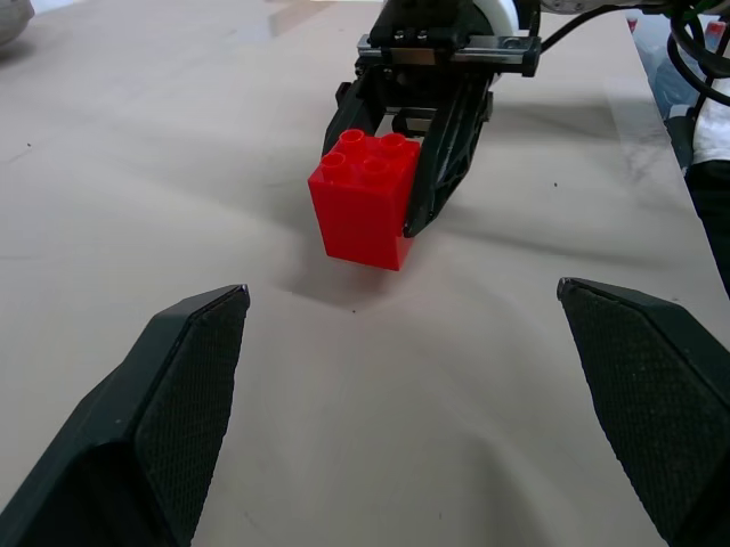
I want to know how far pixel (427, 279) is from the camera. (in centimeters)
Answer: about 18.5 centimeters
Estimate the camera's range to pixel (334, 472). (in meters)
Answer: about 0.126 meters
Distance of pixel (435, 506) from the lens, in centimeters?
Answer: about 11.9 centimeters
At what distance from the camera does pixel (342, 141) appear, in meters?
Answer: about 0.155 meters
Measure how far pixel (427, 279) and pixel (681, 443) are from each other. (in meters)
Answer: about 0.125 meters
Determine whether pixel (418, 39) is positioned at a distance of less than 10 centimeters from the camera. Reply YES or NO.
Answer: NO
